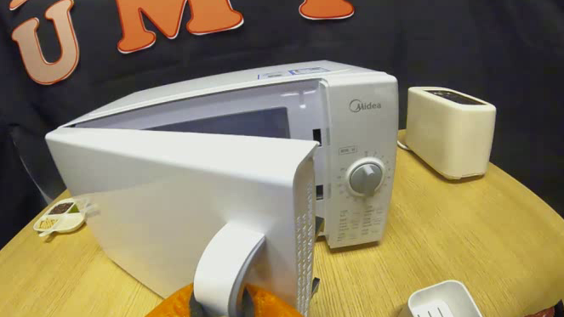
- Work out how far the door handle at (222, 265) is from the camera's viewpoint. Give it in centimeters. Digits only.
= 10.6
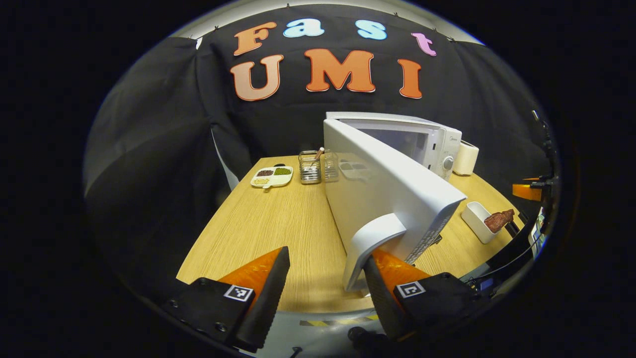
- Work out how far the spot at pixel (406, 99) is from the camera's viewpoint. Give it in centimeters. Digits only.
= 66.6
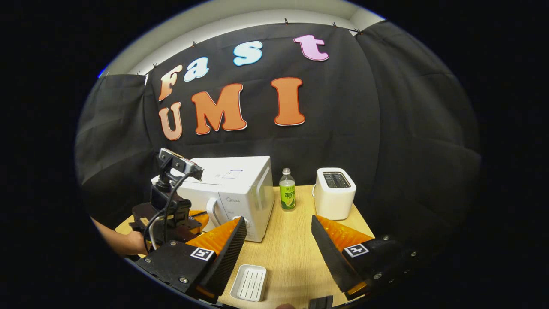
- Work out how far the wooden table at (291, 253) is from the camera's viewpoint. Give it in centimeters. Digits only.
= 27.8
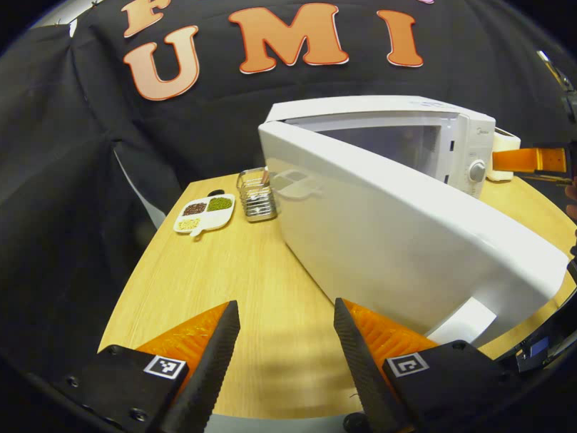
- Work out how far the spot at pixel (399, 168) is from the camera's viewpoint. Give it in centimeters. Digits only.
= 13.1
